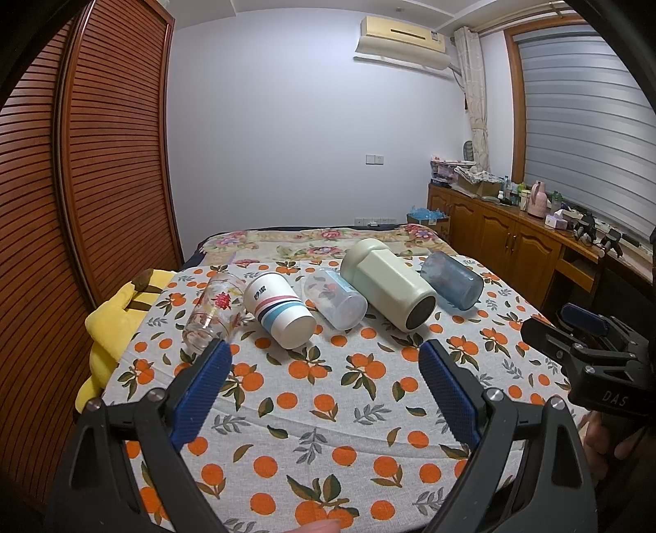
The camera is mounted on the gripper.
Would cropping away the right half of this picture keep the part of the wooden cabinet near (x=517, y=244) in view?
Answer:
No.
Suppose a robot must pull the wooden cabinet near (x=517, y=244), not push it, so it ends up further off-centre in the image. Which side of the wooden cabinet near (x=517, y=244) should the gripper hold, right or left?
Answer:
Right.
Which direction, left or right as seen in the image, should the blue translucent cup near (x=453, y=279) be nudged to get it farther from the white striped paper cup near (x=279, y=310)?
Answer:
Right.
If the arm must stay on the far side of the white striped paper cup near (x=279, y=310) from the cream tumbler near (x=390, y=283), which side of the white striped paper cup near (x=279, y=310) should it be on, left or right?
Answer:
Left.
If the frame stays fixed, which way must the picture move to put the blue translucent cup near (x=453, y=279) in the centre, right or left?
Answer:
Left.
